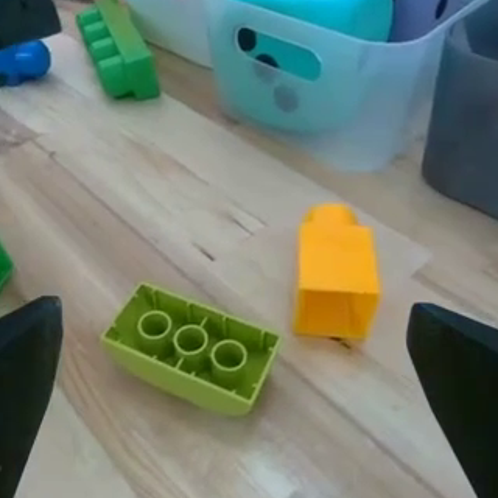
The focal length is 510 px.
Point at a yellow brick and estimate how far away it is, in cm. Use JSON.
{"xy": [335, 274], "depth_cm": 20.3}
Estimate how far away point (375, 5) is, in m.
0.280
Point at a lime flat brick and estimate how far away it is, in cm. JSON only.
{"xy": [192, 347], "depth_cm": 20.2}
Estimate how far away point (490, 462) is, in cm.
8.3
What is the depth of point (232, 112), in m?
0.341
